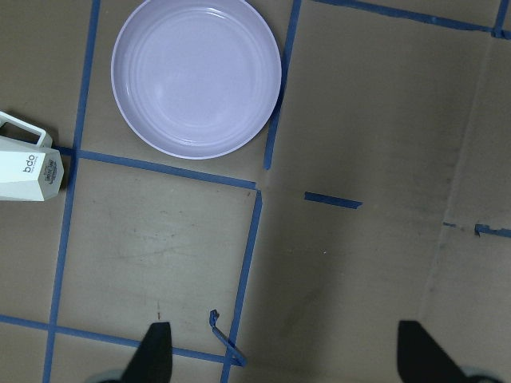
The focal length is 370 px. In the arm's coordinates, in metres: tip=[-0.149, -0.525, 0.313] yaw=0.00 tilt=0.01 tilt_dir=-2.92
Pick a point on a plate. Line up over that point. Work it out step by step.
Plate: at (196, 68)
Where the gripper would land: (269, 210)
Offset right in the image ≈ -0.090 m
Offset up in the image ≈ 0.179 m
Image right, in the arm's axes = (cos(yaw), sin(yaw)) = (cos(0.00), sin(0.00)) = (1.000, 0.000)
Image up, in the arm's axes = (-sin(yaw), cos(yaw)) = (0.000, 1.000)
Move = offset right · image right + offset up · image up = -0.090 · (1.000, 0.000) + 0.179 · (0.000, 1.000) = (-0.090, 0.179) m
New position = tip + move = (-0.149, -0.525) + (-0.090, 0.179) = (-0.239, -0.346) m
Length of the move = √((-0.090)² + 0.179²) = 0.200 m
Already lined up (within 0.02 m)? 0.200 ≥ 0.02, so no
